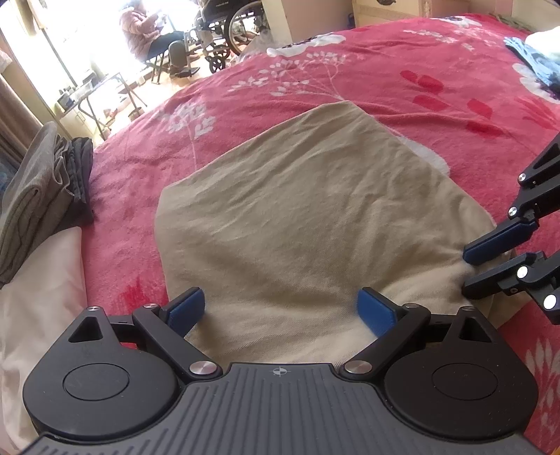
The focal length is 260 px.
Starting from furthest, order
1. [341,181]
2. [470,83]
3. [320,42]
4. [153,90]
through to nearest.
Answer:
[153,90], [320,42], [470,83], [341,181]

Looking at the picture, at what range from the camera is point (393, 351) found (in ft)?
0.213

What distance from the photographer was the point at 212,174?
0.221 metres

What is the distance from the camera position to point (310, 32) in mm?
1158

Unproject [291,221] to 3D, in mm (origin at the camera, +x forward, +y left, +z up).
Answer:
(179, -7, 11)

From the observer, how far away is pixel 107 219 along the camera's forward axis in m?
0.303

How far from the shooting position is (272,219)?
0.182m

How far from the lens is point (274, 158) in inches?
8.52

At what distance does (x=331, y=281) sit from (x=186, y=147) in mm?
277

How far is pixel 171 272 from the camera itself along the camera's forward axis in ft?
0.555

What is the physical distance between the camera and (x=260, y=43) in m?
1.363

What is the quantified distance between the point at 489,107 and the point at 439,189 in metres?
0.244

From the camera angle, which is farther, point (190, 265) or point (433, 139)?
point (433, 139)

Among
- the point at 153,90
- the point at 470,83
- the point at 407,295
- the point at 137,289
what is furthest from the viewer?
the point at 153,90

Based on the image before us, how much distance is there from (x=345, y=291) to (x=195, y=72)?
7.214 feet

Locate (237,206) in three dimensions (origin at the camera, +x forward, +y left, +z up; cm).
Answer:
(19.4, 3.1, 2.3)

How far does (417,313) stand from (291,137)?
0.614ft

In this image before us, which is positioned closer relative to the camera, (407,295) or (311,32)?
(407,295)

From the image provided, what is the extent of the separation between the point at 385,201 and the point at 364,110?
0.172m

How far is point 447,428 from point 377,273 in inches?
4.64

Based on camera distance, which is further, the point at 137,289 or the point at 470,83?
the point at 470,83

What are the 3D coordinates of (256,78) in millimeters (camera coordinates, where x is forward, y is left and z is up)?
(387, 39, 264)

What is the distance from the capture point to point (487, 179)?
200 mm
